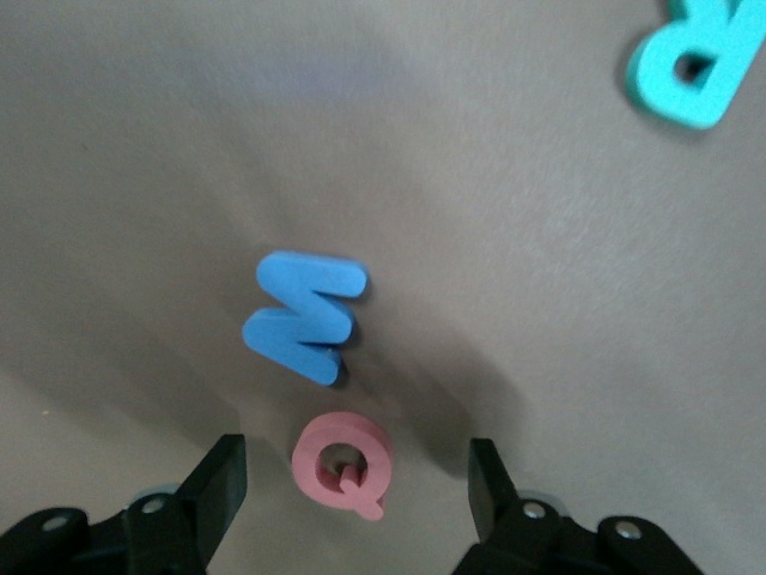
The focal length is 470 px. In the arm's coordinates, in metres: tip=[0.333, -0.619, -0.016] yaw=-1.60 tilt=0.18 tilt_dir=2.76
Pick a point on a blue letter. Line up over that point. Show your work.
Blue letter: at (296, 336)
Where the gripper would land: (357, 468)
Offset right in the picture ≈ -0.014 m
Offset up in the picture ≈ 0.056 m
Picture right, in the arm's axes = (cos(yaw), sin(yaw)) = (cos(-1.60), sin(-1.60)) = (-0.029, -1.000)
Picture up, in the arm's axes = (-sin(yaw), cos(yaw)) = (1.000, -0.029)
Move = offset right × picture right + offset up × picture up = -0.014 × (-0.029, -1.000) + 0.056 × (1.000, -0.029) = (0.056, 0.012) m
Target = tip + move = (0.333, -0.619) + (0.056, 0.012) = (0.389, -0.607) m
Length of the move = √(0.056² + 0.012²) = 0.057 m
Already lined up (within 0.02 m)? 0.057 ≥ 0.02, so no
